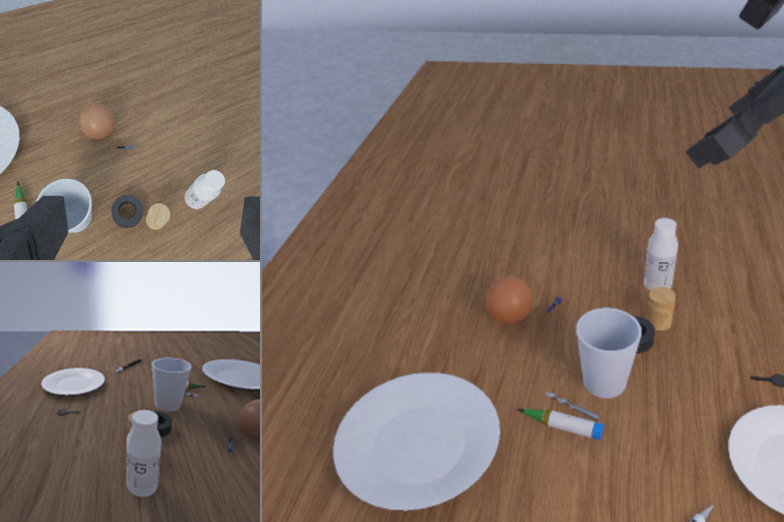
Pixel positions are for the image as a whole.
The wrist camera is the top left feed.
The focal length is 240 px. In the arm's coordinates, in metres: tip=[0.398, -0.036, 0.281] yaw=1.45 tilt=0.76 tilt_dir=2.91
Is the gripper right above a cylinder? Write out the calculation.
Cylinder: pixel (157, 216)
Where the gripper would land if it went straight down: (134, 248)
Offset right in the picture ~ 0.036 m
Offset up in the picture ~ 0.047 m
Picture right, in the arm's axes = (cos(yaw), sin(yaw)) = (cos(1.45), sin(1.45)) = (0.121, 0.993)
Picture up, in the arm's axes = (-sin(yaw), cos(yaw)) = (-0.993, 0.121)
Move = offset right * picture right + offset up * picture up = 0.036 * (0.121, 0.993) + 0.047 * (-0.993, 0.121) = (-0.042, 0.041) m
Target = tip + move = (0.398, -0.036) + (-0.042, 0.041) = (0.356, 0.005) m
Length of the move = sqrt((-0.042)**2 + 0.041**2) = 0.059 m
Lined up (within 0.02 m)? 0.059 >= 0.02, so no
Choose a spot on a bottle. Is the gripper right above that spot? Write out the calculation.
Bottle: pixel (204, 189)
Where the gripper would land if it went straight down: (134, 248)
Offset right in the picture ~ 0.104 m
Offset up in the picture ~ 0.083 m
Picture right, in the arm's axes = (cos(yaw), sin(yaw)) = (cos(1.45), sin(1.45)) = (0.121, 0.993)
Picture up, in the arm's axes = (-sin(yaw), cos(yaw)) = (-0.993, 0.121)
Move = offset right * picture right + offset up * picture up = 0.104 * (0.121, 0.993) + 0.083 * (-0.993, 0.121) = (-0.070, 0.113) m
Target = tip + move = (0.398, -0.036) + (-0.070, 0.113) = (0.328, 0.077) m
Length of the move = sqrt((-0.070)**2 + 0.113**2) = 0.133 m
Lined up (within 0.02 m)? 0.133 >= 0.02, so no
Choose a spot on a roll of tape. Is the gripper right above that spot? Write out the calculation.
Roll of tape: pixel (120, 203)
Where the gripper would land if it went straight down: (134, 248)
Offset right in the picture ~ -0.027 m
Offset up in the picture ~ 0.073 m
Picture right, in the arm's axes = (cos(yaw), sin(yaw)) = (cos(1.45), sin(1.45)) = (0.121, 0.993)
Picture up, in the arm's axes = (-sin(yaw), cos(yaw)) = (-0.993, 0.121)
Move = offset right * picture right + offset up * picture up = -0.027 * (0.121, 0.993) + 0.073 * (-0.993, 0.121) = (-0.076, -0.018) m
Target = tip + move = (0.398, -0.036) + (-0.076, -0.018) = (0.322, -0.054) m
Length of the move = sqrt((-0.076)**2 + (-0.018)**2) = 0.078 m
Lined up (within 0.02 m)? 0.078 >= 0.02, so no
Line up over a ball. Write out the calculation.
Ball: pixel (96, 121)
Where the gripper would land if it went straight down: (134, 248)
Offset right in the picture ~ -0.077 m
Offset up in the picture ~ 0.213 m
Picture right, in the arm's axes = (cos(yaw), sin(yaw)) = (cos(1.45), sin(1.45)) = (0.121, 0.993)
Picture up, in the arm's axes = (-sin(yaw), cos(yaw)) = (-0.993, 0.121)
Move = offset right * picture right + offset up * picture up = -0.077 * (0.121, 0.993) + 0.213 * (-0.993, 0.121) = (-0.221, -0.051) m
Target = tip + move = (0.398, -0.036) + (-0.221, -0.051) = (0.177, -0.087) m
Length of the move = sqrt((-0.221)**2 + (-0.051)**2) = 0.227 m
Lined up already (within 0.02 m)? 0.227 >= 0.02, so no
